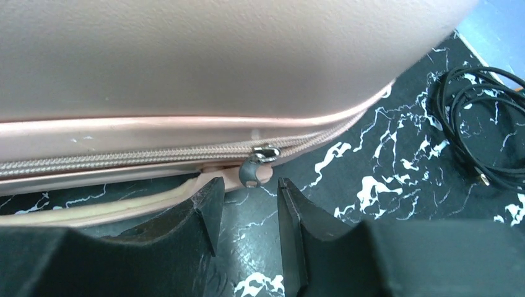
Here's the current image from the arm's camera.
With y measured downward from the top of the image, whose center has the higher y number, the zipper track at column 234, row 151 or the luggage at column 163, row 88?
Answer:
the zipper track
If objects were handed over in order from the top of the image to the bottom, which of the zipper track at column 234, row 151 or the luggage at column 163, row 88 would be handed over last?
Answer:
the zipper track
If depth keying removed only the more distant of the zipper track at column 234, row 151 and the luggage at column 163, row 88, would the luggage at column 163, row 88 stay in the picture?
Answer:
yes
